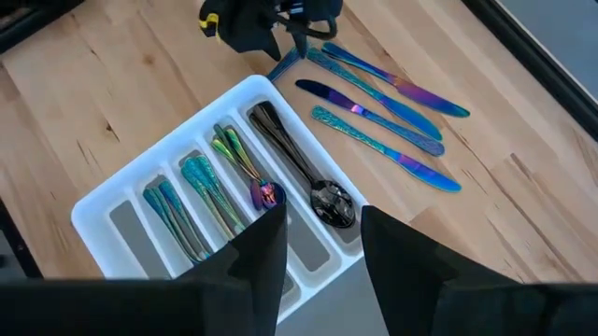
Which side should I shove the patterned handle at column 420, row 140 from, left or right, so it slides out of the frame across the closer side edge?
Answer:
left
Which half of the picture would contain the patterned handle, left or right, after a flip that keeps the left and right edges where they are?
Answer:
right
